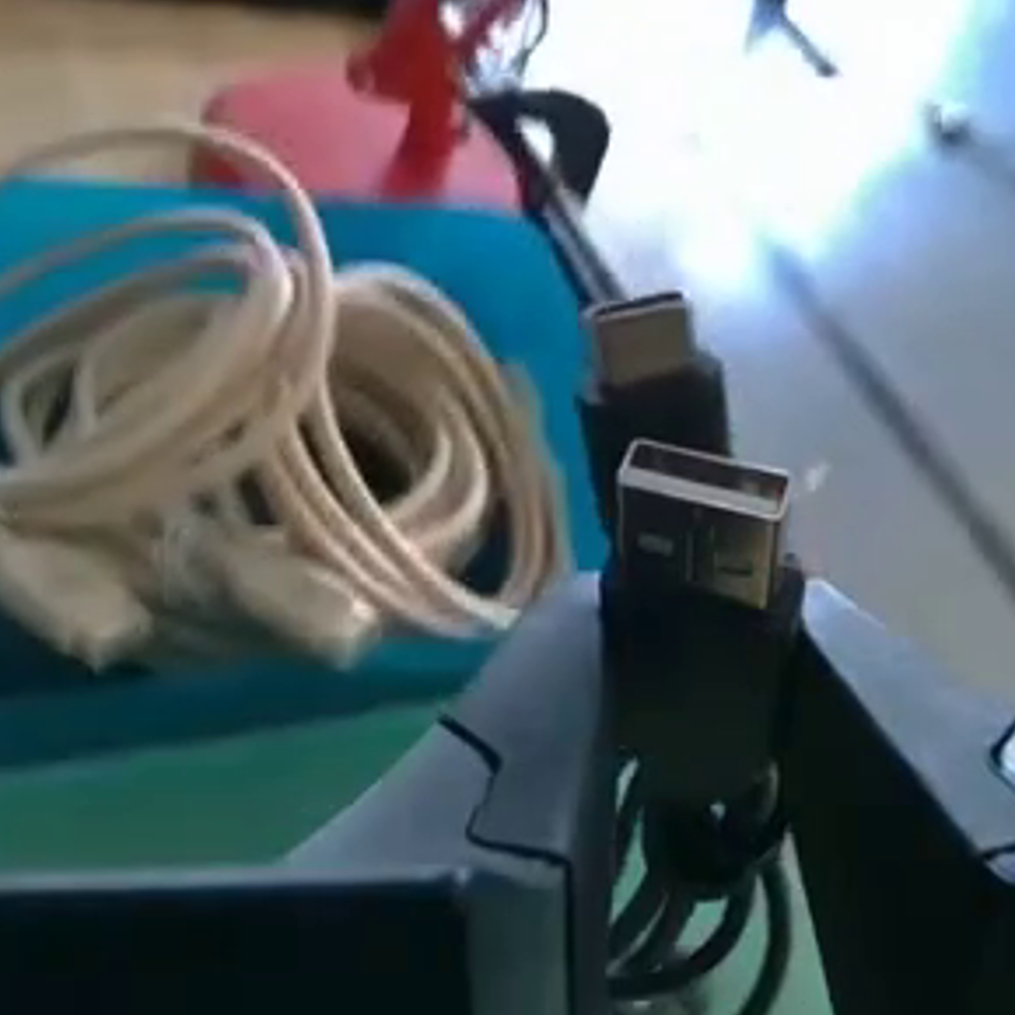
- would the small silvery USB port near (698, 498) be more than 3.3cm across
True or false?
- false
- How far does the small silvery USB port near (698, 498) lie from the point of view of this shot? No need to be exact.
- Depth: 4in.
